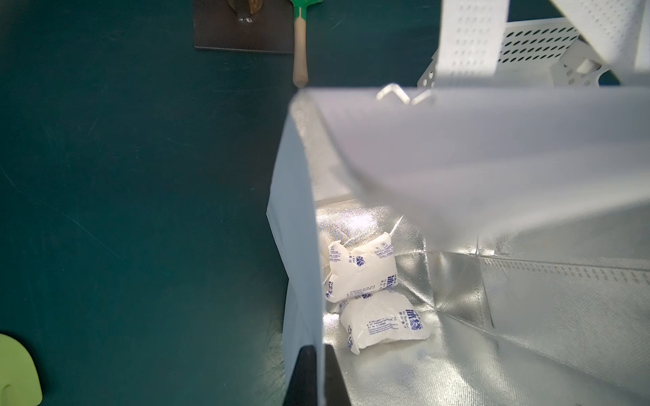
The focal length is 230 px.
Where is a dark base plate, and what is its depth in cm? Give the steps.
Pixel: (265, 34)
Edge pixels: (193, 26), (292, 26)
Size in pixels = 292 - 193 = 99 px
Real size ≈ 13.6 cm
Depth = focal length * real size / size in pixels = 230 * 13.6 / 99 = 31.6 cm
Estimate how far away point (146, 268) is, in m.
0.28
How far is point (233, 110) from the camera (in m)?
0.31
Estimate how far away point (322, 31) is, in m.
0.34
